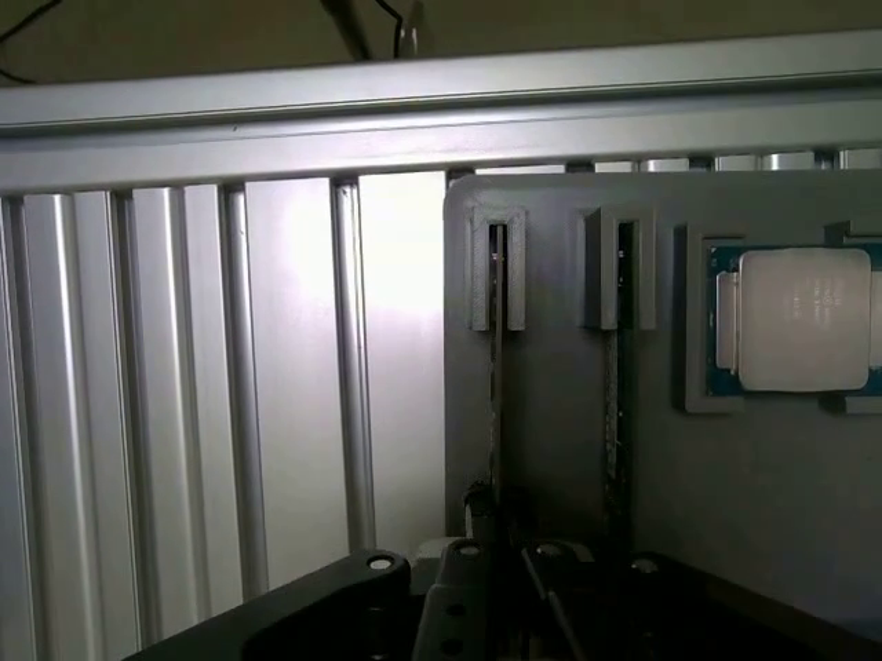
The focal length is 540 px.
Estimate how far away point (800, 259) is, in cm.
15.6
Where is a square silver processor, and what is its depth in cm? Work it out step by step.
Pixel: (804, 296)
Opposite edges: (804, 248), (804, 391)
Size in the image = 391 − 248 = 143 px
True size ≈ 4.2 cm
Distance from the camera = focal length × true size ÷ size in the image = 540 × 4.2 ÷ 143 = 15.9 cm
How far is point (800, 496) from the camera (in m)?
0.172
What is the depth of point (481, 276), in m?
0.154
